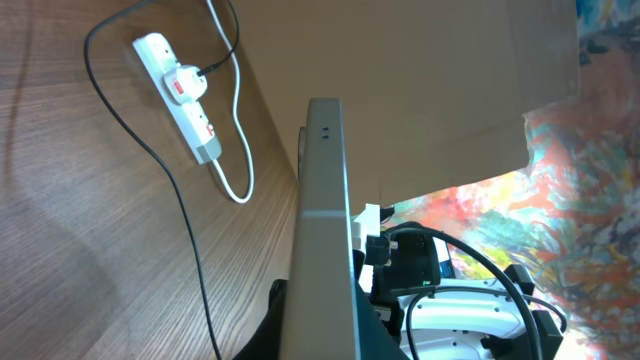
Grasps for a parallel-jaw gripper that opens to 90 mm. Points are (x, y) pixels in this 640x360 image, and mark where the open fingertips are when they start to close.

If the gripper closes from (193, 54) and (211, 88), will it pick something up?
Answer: Yes

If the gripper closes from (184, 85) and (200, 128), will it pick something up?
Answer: No

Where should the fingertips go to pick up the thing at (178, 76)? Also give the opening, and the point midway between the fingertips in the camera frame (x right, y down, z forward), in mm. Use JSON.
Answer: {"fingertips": [[201, 54], [217, 99]], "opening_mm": 70, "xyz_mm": [-171, -159, 497]}

